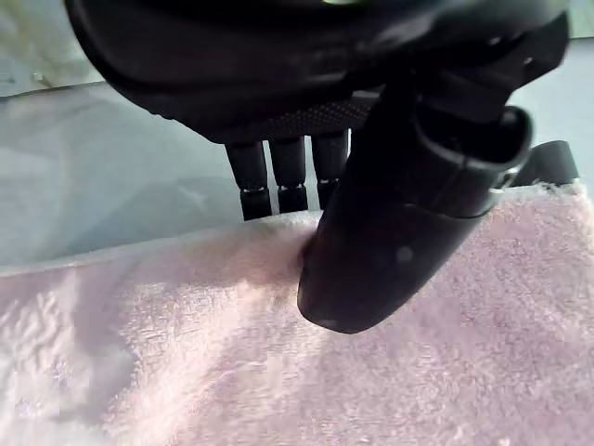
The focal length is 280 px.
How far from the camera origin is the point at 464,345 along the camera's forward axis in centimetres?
9.9

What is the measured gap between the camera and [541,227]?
106 millimetres

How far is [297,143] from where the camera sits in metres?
0.102

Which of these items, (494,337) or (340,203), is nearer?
(340,203)

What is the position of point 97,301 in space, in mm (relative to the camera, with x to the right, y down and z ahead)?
(-83, 26, 109)

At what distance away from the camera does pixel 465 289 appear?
104 mm

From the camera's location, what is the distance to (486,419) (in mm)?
98

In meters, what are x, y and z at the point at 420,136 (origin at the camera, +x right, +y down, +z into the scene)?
(0.019, -0.017, 0.049)

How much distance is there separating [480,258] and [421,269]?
0.055 m

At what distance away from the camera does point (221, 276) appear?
0.107 meters

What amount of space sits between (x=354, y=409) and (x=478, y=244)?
0.248 ft

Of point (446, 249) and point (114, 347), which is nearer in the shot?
point (446, 249)

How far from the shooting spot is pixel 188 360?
0.331ft

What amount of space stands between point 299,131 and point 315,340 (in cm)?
7.2

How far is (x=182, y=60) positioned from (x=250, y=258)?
0.074 meters

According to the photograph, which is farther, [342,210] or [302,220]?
[302,220]

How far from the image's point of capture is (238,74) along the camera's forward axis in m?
0.049

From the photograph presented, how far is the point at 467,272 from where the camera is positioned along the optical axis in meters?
0.105

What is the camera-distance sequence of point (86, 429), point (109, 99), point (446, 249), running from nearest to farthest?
point (446, 249) → point (86, 429) → point (109, 99)

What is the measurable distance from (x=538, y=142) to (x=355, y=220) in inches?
8.30

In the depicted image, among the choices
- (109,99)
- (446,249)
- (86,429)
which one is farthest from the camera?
(109,99)

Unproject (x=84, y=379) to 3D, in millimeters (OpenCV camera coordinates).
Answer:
(-83, 53, 102)
